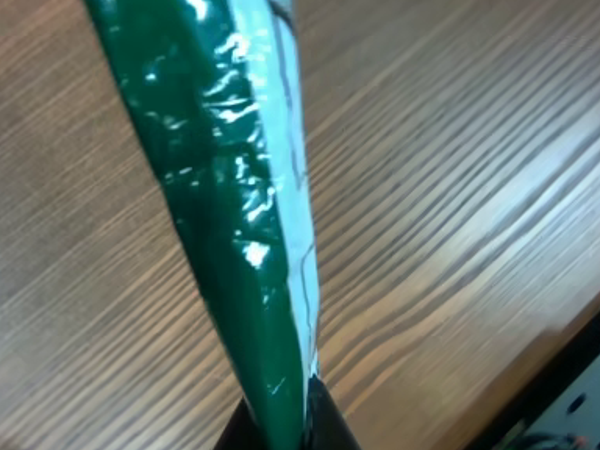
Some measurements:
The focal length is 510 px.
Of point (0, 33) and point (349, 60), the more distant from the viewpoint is point (349, 60).
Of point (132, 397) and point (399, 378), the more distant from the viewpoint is point (399, 378).
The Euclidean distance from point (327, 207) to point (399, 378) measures 12.0 cm.
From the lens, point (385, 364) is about 31.7 cm away.
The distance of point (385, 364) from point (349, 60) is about 18.4 cm.
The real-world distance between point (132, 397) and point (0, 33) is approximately 19.9 cm.
